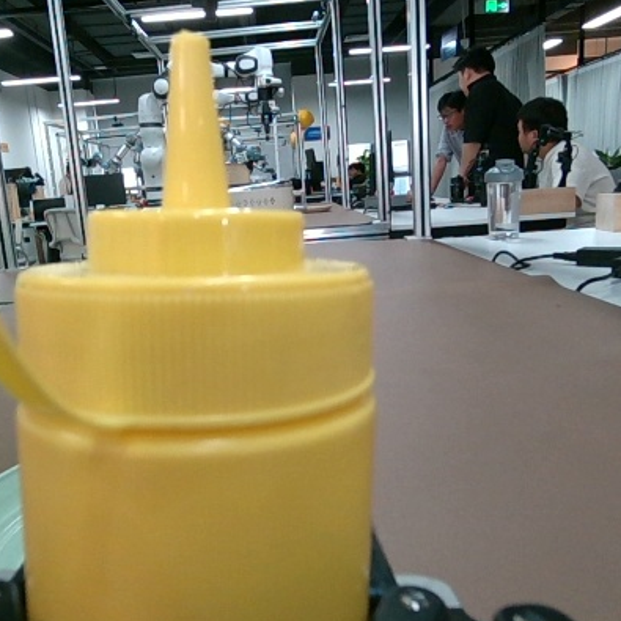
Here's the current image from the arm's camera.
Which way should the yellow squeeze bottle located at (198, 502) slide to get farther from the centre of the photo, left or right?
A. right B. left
B. left
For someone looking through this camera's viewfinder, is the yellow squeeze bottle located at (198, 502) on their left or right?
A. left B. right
A. left
